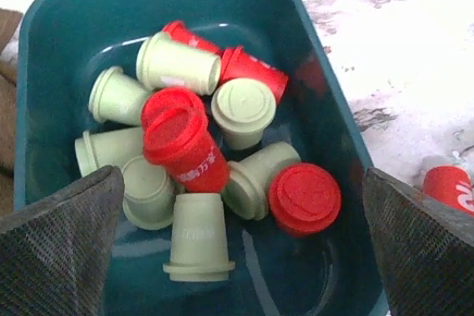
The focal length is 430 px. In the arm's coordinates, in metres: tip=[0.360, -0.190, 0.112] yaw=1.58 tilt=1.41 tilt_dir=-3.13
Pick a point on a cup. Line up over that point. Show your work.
Cup: pixel (198, 234)
Spot straight below the gripper: (234, 251)
Error right in the image ~ -0.017 m
Error up in the image ~ 0.001 m
Image right, in the arm's axes = (cos(yaw), sin(yaw)) = (cos(1.58), sin(1.58)) = (-0.009, 1.000)
Image up, in the arm's axes = (-sin(yaw), cos(yaw)) = (-1.000, -0.009)
Move = error right * image right + error up * image up = -0.017 * (-0.009, 1.000) + 0.001 * (-1.000, -0.009) = (-0.001, -0.017) m
New position = tip + move = (0.360, -0.190) + (-0.001, -0.017) = (0.359, -0.207) m
Length of the move = sqrt((-0.001)**2 + (-0.017)**2) = 0.017 m
Lined up before moving (within 0.02 m)? 0.017 < 0.02, so yes
